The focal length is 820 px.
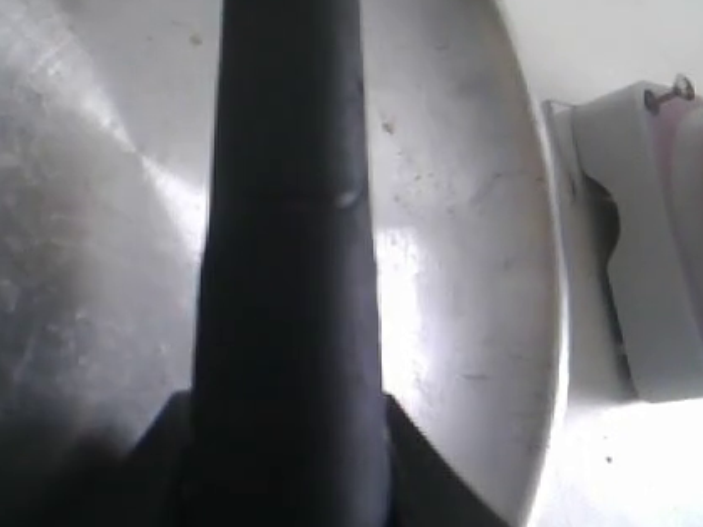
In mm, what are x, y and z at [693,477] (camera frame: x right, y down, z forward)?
(94, 59, 243)

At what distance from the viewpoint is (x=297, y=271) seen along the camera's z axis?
0.082 metres

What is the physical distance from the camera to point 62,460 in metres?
0.120

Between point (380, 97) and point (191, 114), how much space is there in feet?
0.161

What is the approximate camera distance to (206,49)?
0.152 meters

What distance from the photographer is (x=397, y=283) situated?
172 millimetres

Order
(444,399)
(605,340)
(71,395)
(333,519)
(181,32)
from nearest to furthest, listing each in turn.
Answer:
(333,519) < (71,395) < (181,32) < (444,399) < (605,340)

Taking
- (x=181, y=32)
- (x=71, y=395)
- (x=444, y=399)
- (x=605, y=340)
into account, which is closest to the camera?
(x=71, y=395)

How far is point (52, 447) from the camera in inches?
4.70

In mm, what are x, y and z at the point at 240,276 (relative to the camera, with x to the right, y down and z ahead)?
(-11, 1, 82)

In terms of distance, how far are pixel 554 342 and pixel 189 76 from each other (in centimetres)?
9.5

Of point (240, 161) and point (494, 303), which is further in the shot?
point (494, 303)

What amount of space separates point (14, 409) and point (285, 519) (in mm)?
59

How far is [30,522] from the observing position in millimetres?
115

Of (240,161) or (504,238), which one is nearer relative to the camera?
(240,161)

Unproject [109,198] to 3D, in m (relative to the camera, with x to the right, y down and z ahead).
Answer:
(-0.040, -0.011, 0.134)

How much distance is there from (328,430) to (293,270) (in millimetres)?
16

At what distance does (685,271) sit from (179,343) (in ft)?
0.445

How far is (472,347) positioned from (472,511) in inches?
3.75

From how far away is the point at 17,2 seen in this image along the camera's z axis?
0.128m

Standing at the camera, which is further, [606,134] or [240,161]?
[606,134]

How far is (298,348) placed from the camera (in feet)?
0.262

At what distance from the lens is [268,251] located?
83mm
